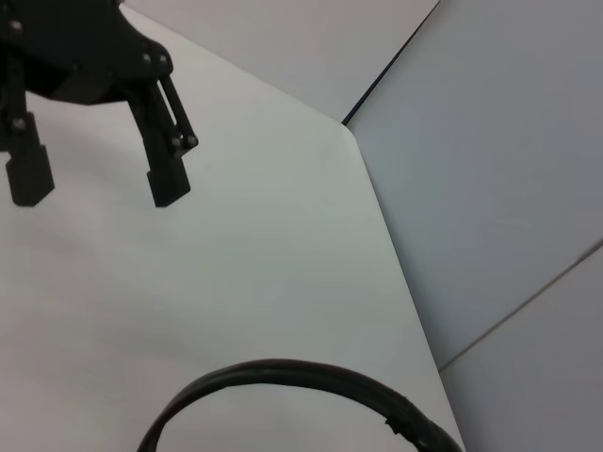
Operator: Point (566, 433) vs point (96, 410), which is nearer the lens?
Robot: point (96, 410)
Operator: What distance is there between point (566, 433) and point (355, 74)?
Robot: 50.1 cm
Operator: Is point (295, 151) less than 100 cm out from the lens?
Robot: yes
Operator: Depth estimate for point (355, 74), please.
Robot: 75.4 cm
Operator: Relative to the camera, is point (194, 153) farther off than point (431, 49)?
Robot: no
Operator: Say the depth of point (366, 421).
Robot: 42.1 cm
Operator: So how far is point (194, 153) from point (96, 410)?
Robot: 27.8 cm
